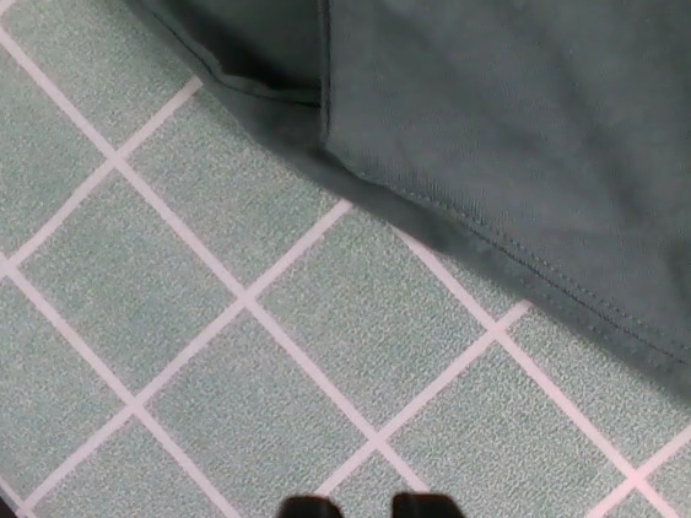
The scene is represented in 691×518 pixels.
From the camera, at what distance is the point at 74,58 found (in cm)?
29.2

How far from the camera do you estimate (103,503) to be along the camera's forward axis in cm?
28.6

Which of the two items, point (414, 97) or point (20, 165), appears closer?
point (414, 97)

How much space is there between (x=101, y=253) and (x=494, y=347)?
0.104 meters

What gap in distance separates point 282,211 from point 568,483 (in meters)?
0.099

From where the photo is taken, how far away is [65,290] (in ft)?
0.953

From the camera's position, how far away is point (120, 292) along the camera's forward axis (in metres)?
0.289

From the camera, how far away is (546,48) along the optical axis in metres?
0.270

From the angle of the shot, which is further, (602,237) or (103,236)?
(103,236)

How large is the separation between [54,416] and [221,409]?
4.4 cm

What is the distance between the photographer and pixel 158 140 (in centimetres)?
28.8

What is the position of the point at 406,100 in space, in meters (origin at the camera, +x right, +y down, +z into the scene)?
(0.015, -0.038, 0.268)

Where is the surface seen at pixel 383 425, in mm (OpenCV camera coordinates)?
(10, 42, 282)

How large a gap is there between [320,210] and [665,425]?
101 mm

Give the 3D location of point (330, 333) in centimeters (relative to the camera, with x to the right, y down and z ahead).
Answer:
(-0.4, 1.9, 28.4)

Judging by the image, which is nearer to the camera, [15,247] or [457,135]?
[457,135]

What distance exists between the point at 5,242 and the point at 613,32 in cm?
16.3

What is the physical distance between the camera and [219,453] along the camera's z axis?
11.20 inches

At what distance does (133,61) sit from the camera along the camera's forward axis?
0.948ft

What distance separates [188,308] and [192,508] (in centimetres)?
5.1

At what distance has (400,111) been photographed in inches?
10.51
